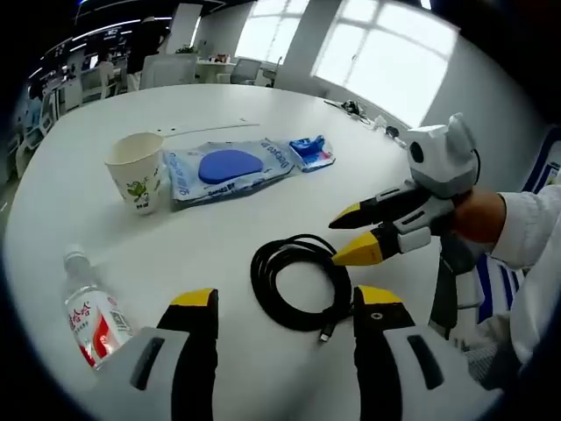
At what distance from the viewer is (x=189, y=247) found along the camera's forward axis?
0.568 ft

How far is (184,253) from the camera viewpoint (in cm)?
16.7

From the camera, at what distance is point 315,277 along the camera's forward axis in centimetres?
19.7

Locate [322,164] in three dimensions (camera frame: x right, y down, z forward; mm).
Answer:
(78, -97, 390)

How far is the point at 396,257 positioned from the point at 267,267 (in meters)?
0.22

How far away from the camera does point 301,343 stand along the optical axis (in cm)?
14.0

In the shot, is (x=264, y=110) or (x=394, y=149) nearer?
(x=264, y=110)

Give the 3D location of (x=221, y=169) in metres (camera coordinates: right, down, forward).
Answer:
(-0.096, -0.059, 0.259)

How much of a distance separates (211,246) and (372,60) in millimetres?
2718

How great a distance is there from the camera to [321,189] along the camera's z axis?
1.076 feet

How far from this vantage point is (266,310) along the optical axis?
15.4 centimetres

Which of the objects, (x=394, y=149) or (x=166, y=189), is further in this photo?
(x=394, y=149)

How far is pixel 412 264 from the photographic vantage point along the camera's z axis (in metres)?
0.27

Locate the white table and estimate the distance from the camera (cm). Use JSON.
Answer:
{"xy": [219, 246], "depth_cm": 18.8}

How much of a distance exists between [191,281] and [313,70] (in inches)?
118.63

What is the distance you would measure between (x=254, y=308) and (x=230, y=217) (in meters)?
0.11

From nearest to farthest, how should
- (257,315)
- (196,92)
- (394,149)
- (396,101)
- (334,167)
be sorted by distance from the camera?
(257,315), (334,167), (196,92), (394,149), (396,101)

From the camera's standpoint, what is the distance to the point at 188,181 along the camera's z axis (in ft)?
0.74
